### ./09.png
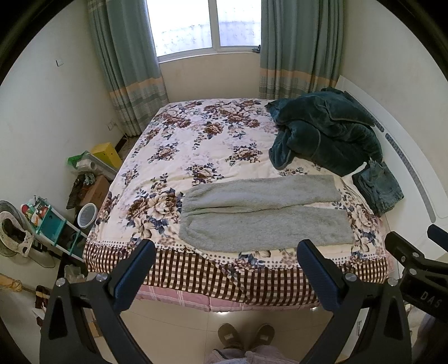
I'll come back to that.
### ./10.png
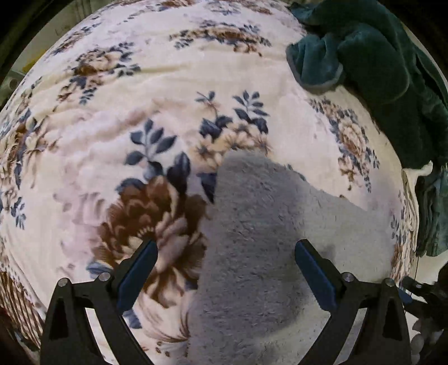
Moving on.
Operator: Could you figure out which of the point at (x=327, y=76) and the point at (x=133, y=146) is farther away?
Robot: the point at (x=327, y=76)
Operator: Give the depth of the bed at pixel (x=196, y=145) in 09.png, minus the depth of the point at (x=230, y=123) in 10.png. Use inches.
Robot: 35.5 inches
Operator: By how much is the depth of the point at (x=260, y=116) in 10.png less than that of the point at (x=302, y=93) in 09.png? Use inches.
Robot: 50.5 inches
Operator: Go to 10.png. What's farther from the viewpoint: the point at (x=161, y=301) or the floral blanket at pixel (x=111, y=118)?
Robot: the floral blanket at pixel (x=111, y=118)
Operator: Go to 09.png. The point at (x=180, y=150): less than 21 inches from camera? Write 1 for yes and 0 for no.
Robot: 0
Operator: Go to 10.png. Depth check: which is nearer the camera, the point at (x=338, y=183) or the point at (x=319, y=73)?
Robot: the point at (x=338, y=183)
